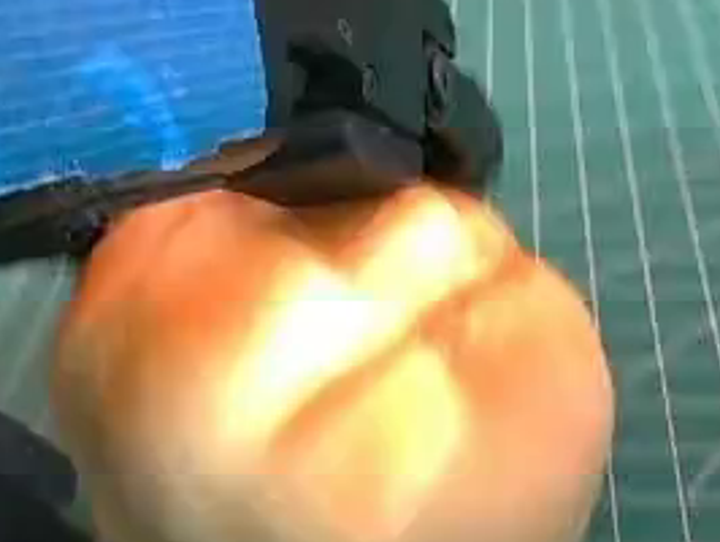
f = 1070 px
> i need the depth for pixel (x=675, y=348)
17.3 centimetres
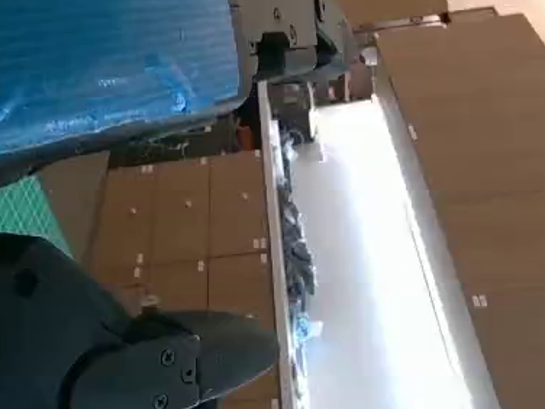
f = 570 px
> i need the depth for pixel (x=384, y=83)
322.2 centimetres
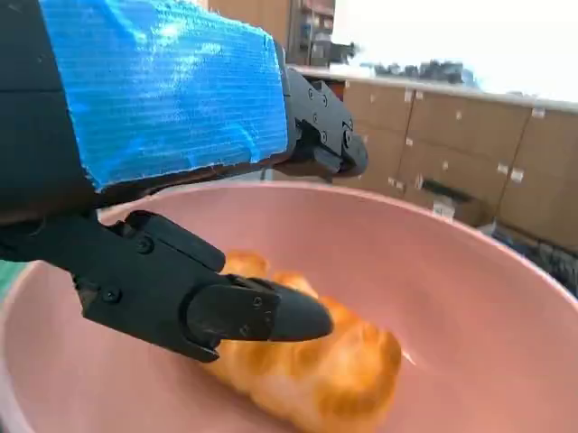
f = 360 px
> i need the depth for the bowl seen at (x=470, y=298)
18.6 centimetres
